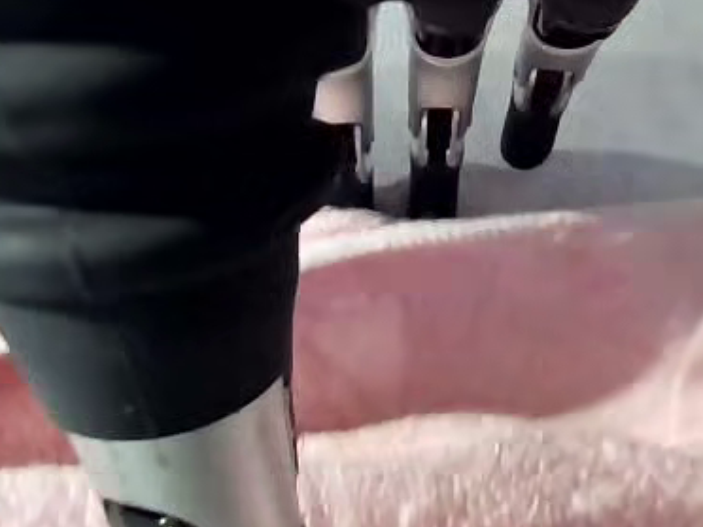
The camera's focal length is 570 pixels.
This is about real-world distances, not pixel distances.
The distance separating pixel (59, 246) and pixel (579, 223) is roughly 141 millimeters.
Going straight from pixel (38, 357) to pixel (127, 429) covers 13 millimeters.
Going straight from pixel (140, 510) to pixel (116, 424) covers 12 millimeters.
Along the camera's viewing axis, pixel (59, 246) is 56 millimeters out.
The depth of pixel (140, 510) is 68 millimeters.
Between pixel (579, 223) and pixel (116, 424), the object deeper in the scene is pixel (579, 223).
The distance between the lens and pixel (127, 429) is 66 millimeters.
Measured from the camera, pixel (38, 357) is 64 millimeters away.
